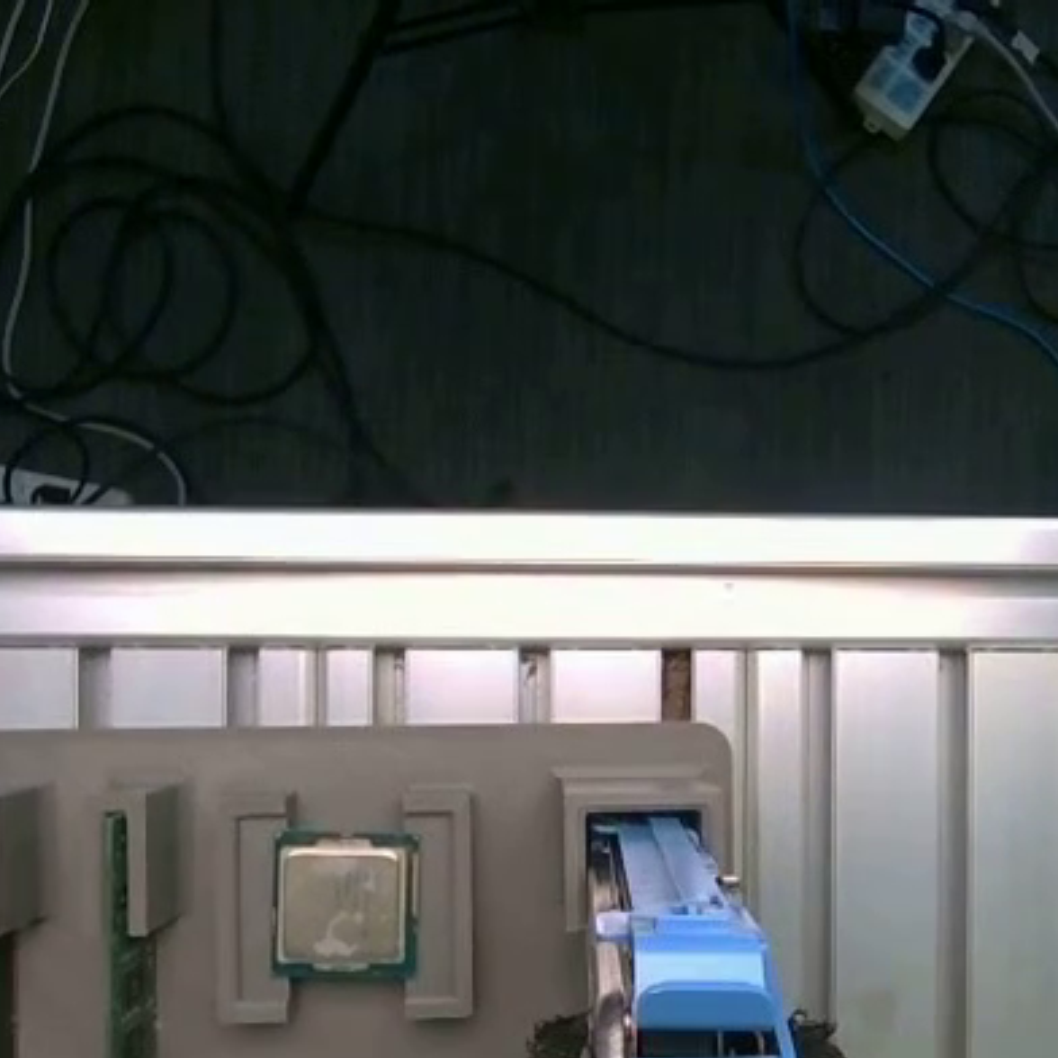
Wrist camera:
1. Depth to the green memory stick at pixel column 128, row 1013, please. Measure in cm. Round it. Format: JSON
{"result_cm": 26}
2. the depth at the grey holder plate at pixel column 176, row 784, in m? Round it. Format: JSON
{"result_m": 0.28}
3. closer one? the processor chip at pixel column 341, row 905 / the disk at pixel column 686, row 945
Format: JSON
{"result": "disk"}
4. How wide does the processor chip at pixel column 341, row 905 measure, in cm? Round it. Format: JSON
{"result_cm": 4}
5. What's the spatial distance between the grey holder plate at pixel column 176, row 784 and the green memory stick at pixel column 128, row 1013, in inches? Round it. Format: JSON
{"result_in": 2}
